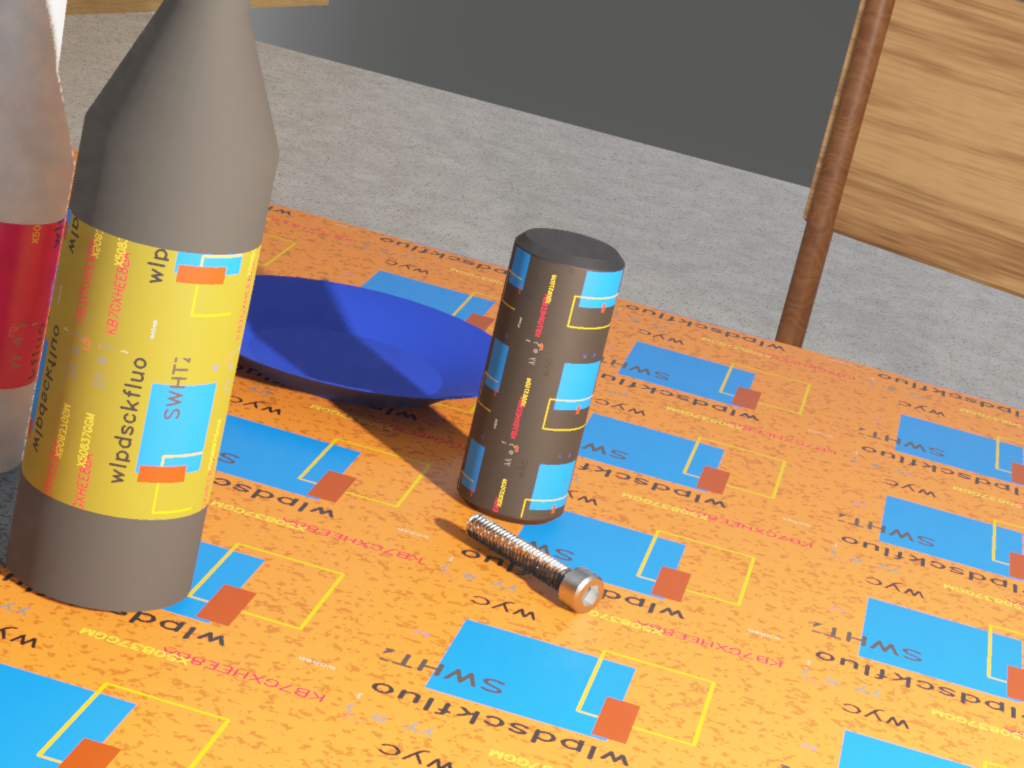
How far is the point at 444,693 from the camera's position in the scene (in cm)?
100.2

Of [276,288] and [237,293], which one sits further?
[276,288]

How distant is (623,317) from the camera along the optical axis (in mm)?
1594

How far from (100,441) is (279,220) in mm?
665

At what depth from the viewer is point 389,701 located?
0.983 meters

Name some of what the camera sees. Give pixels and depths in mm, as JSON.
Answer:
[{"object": "can", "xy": [540, 375], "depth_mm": 1174}]

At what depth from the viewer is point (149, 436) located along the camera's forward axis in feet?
3.205

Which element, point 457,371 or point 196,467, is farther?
point 457,371

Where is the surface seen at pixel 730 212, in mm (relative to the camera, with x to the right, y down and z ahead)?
(451, -354, 5223)

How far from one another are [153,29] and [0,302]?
177 millimetres

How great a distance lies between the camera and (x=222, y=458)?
1195 mm

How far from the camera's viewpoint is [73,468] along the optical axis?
98.2 centimetres

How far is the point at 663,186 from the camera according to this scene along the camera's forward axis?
531.5 centimetres

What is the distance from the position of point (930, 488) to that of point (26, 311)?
54.9cm

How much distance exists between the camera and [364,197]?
4.640 meters

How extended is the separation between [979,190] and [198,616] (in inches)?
59.74

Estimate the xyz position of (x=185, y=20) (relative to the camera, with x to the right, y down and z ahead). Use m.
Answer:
(-0.122, -0.136, 0.948)

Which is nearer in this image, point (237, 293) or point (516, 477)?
point (237, 293)
